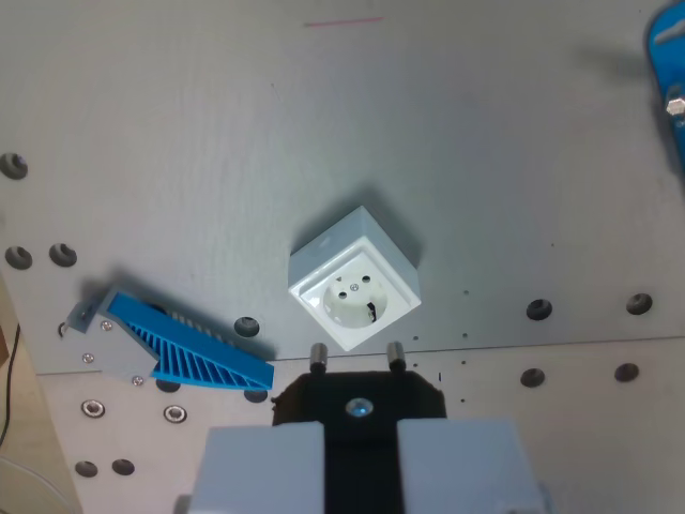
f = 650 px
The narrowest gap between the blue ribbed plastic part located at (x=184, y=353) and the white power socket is 68 mm.
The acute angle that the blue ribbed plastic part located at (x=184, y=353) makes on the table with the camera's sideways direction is 30 degrees.
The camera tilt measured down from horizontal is 62 degrees.
